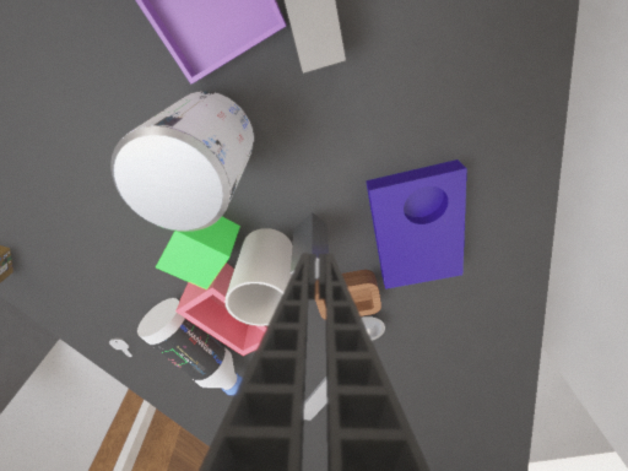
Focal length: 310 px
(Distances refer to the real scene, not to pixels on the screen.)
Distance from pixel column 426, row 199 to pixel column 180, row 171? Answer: 23.6 cm.
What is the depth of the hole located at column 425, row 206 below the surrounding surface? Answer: 1.4 cm.
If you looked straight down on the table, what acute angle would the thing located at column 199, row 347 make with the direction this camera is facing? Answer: 23 deg.
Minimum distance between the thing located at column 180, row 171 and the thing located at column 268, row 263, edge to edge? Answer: 7.4 cm.
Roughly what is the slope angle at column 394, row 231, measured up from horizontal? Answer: 0 deg.
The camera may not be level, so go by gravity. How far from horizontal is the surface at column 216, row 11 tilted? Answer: 0 deg.
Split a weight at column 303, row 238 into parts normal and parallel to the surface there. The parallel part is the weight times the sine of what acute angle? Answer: 90 deg.
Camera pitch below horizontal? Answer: 54 deg.
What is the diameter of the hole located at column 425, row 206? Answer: 4.4 cm.
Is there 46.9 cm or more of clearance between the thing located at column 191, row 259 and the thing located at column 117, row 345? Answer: No.
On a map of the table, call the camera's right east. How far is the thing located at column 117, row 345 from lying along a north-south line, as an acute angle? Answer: 10 deg.
